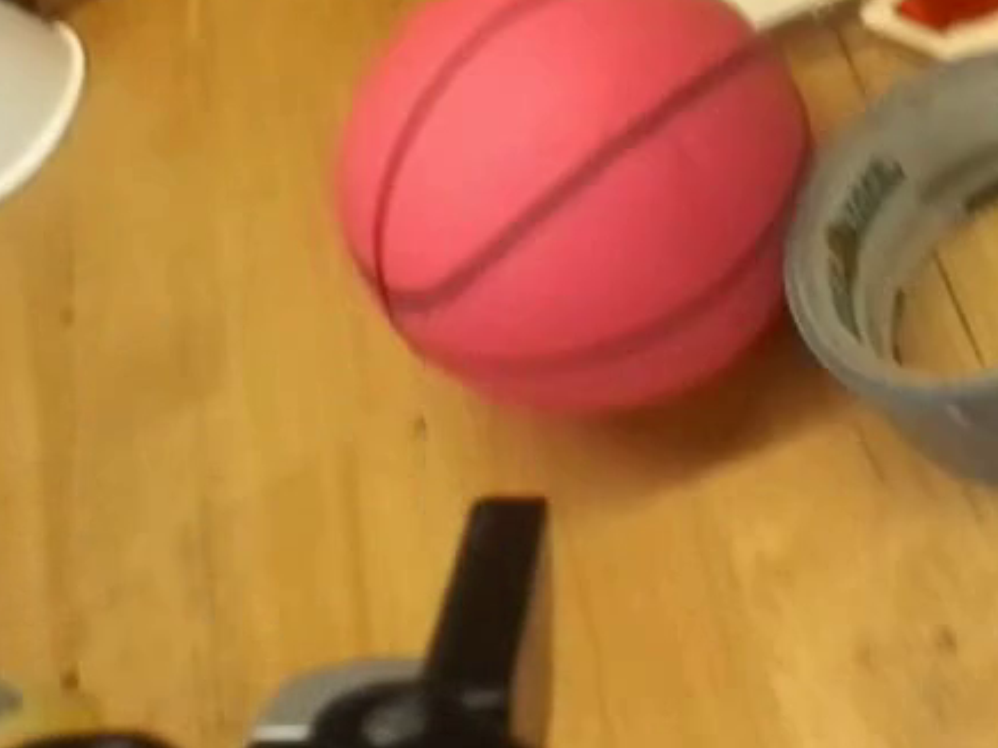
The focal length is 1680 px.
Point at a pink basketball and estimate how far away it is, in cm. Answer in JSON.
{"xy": [575, 149], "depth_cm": 36.6}
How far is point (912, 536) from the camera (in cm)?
39.9
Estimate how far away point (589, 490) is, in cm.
45.7
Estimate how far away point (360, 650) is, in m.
0.474
